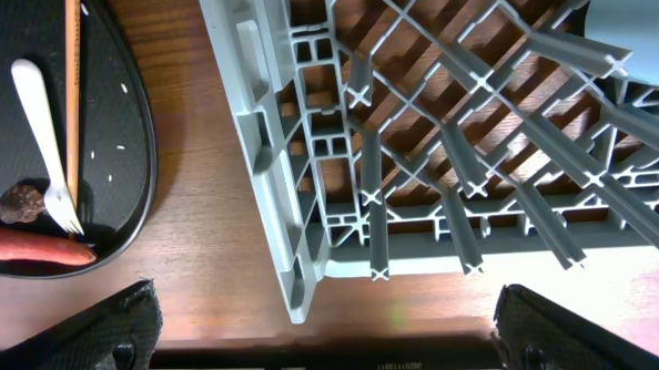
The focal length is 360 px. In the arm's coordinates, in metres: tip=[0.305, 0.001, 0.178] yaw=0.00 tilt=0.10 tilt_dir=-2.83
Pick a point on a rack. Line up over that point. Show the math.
Rack: at (310, 137)
Spot straight below the gripper: (355, 105)
Gap right in the image ≈ -0.031 m
Gap up in the image ≈ -0.020 m
Image right, in the arm's axes = (cos(yaw), sin(yaw)) = (cos(0.00), sin(0.00)) = (1.000, 0.000)
Image up, in the arm's axes = (-sin(yaw), cos(yaw)) = (0.000, 1.000)
Move = gap right × image right + gap up × image up = -0.031 × (1.000, 0.000) + (-0.020) × (0.000, 1.000) = (-0.031, -0.020) m
Target = tip + move = (0.305, 0.001) + (-0.031, -0.020) = (0.274, -0.019) m
Length of the move = √((-0.031)² + (-0.020)²) = 0.037 m
Lined up to begin with (within 0.02 m)? 0.037 ≥ 0.02, so no
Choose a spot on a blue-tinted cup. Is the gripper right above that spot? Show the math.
Blue-tinted cup: at (641, 16)
Spot straight below the gripper: (355, 105)
Gap right in the image ≈ 0.132 m
Gap up in the image ≈ 0.064 m
Image right, in the arm's axes = (cos(yaw), sin(yaw)) = (cos(0.00), sin(0.00)) = (1.000, 0.000)
Image up, in the arm's axes = (-sin(yaw), cos(yaw)) = (0.000, 1.000)
Move = gap right × image right + gap up × image up = 0.132 × (1.000, 0.000) + 0.064 × (0.000, 1.000) = (0.132, 0.064) m
Target = tip + move = (0.305, 0.001) + (0.132, 0.064) = (0.437, 0.065) m
Length of the move = √(0.132² + 0.064²) = 0.147 m
Lined up (within 0.02 m)? 0.147 ≥ 0.02, so no
